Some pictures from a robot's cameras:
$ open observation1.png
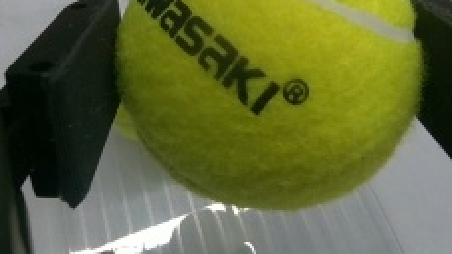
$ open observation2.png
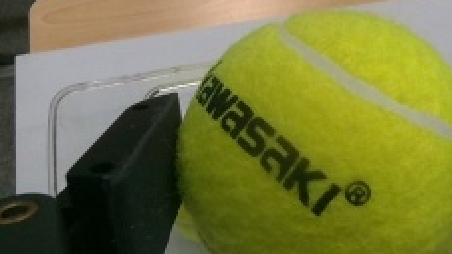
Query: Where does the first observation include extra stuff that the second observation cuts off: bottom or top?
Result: bottom
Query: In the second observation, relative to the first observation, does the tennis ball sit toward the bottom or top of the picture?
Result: bottom
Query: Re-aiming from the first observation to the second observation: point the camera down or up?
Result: up
